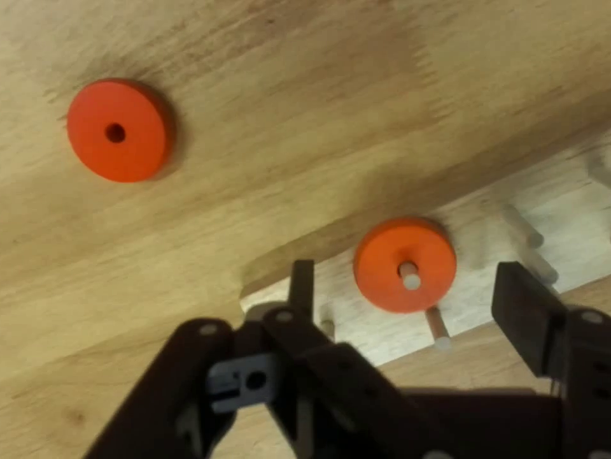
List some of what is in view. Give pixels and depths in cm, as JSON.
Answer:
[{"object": "orange disc", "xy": [386, 286], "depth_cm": 17.5}, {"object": "wooden rack", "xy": [380, 341], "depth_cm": 19.3}]

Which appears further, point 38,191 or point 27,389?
point 27,389

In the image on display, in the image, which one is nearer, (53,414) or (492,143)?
(492,143)

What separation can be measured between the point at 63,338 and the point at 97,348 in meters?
0.01

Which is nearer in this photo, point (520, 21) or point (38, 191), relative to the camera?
point (520, 21)

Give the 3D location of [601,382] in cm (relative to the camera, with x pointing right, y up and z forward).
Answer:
(5.7, -2.9, 8.8)

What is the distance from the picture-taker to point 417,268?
0.17 meters

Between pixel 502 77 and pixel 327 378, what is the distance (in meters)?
0.13

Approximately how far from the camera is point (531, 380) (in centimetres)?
21.0

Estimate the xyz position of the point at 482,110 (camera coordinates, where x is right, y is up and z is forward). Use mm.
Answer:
(64, 43, 167)

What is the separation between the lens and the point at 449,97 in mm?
167

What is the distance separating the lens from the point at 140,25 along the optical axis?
0.17 metres

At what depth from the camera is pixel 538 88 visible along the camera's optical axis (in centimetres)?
16.4

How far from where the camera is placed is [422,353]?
208mm

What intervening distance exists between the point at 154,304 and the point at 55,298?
0.04 m

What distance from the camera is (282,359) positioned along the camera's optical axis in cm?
10.8

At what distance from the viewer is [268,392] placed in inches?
4.66

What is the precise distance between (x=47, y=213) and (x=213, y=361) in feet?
0.42
